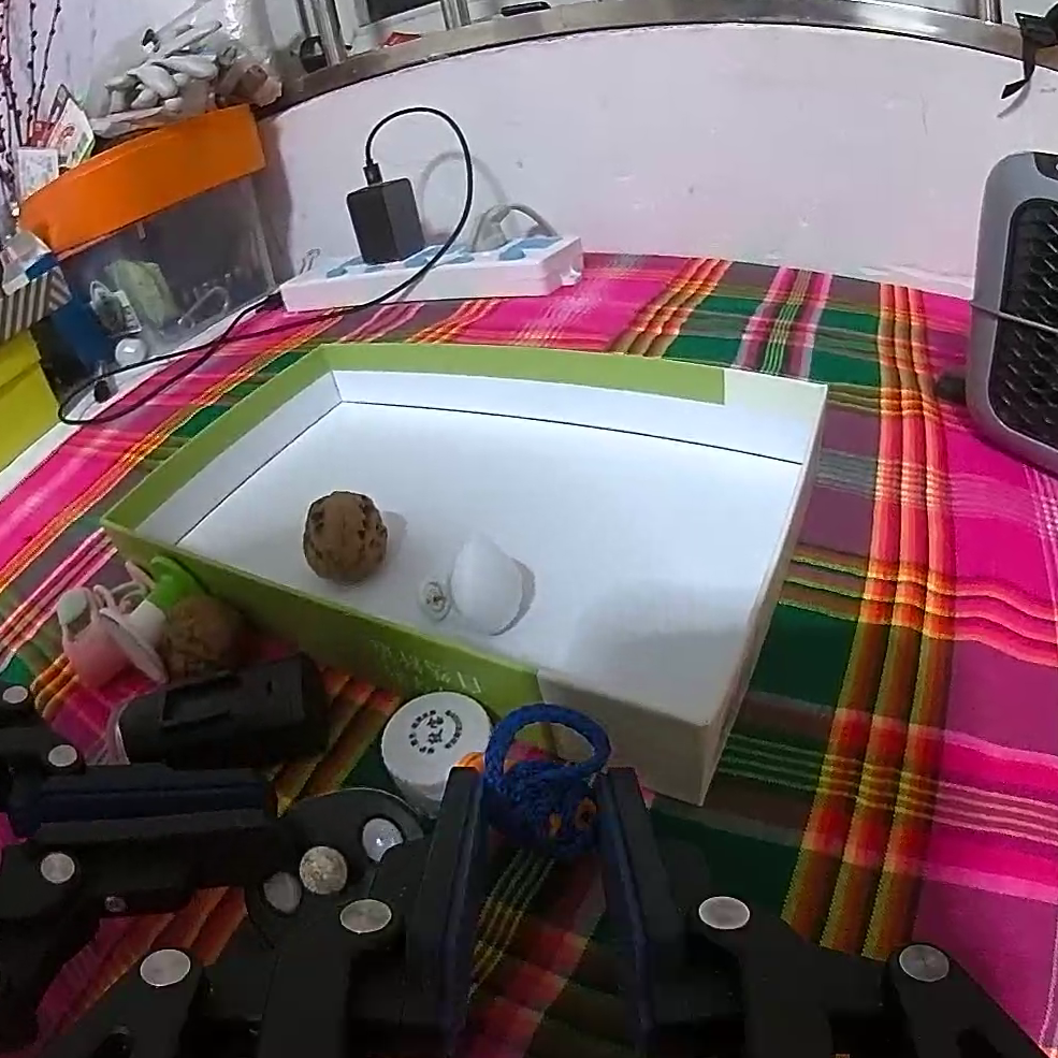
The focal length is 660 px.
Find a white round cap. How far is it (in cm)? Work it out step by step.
Location: (434, 733)
Endpoints: (397, 787), (466, 697)
Span in pixels = sqrt((466 - 397)**2 + (787 - 697)**2) = 113 px
Real span ~ 2.7 cm
Depth = focal length * real span / span in pixels = 660 * 2.7 / 113 = 15.8 cm
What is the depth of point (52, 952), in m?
0.080
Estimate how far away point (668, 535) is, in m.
0.212
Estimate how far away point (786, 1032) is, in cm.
5.6
